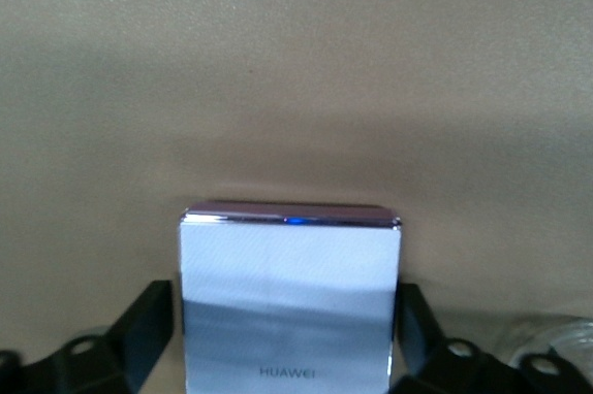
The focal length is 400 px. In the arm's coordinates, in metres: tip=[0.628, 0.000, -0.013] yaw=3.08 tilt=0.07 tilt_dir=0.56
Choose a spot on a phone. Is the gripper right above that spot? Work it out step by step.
Phone: at (290, 297)
Spot straight below the gripper: (289, 294)
Error right in the image: about 0.003 m
Error up in the image: about 0.012 m
Image right, in the arm's axes = (cos(yaw), sin(yaw)) = (cos(3.08), sin(3.08)) = (-0.998, 0.062)
Image up, in the arm's axes = (-sin(yaw), cos(yaw)) = (-0.062, -0.998)
Move = error right * image right + error up * image up = 0.003 * (-0.998, 0.062) + 0.012 * (-0.062, -0.998) = (-0.004, -0.012) m
Target = tip + move = (0.628, 0.000) + (-0.004, -0.012) = (0.624, -0.012) m
Length of the move = sqrt((-0.004)^2 + (-0.012)^2) = 0.013 m
Lined up (within 0.02 m)? 0.013 < 0.02, so yes
